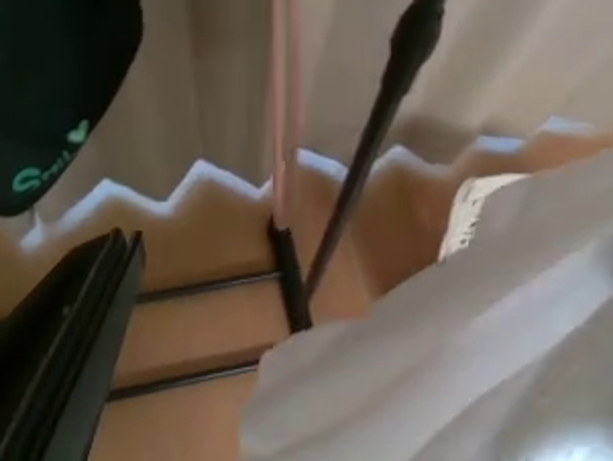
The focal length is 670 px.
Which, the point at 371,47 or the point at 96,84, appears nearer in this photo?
the point at 96,84

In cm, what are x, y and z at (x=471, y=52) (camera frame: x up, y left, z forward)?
(29.7, -27.5, 113.0)

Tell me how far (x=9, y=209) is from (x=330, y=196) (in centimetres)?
85.1

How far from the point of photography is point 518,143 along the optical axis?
154.2 centimetres

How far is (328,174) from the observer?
56.32 inches

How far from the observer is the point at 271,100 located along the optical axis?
3.584 ft

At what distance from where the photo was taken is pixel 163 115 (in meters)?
1.095

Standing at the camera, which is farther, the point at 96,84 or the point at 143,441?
the point at 143,441

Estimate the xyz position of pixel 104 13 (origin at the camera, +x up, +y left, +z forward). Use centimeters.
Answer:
(17.5, 16.3, 55.9)

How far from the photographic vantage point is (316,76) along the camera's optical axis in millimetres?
1132

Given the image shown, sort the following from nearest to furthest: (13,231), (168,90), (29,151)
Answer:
1. (29,151)
2. (168,90)
3. (13,231)

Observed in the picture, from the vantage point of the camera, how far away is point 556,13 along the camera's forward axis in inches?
42.42

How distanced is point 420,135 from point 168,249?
55.6 centimetres

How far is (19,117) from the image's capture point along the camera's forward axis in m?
0.544

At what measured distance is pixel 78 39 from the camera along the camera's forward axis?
54.5 centimetres

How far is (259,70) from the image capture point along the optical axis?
3.287 feet

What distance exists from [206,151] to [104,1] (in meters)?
0.762

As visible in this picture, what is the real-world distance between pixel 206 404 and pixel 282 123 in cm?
51.6

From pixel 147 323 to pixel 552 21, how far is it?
87.2 cm

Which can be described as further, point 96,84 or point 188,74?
point 188,74

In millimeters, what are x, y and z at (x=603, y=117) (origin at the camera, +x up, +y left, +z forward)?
(255, -670, 1505)

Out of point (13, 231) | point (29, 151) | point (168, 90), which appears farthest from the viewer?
point (13, 231)

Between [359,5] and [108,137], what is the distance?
0.456m
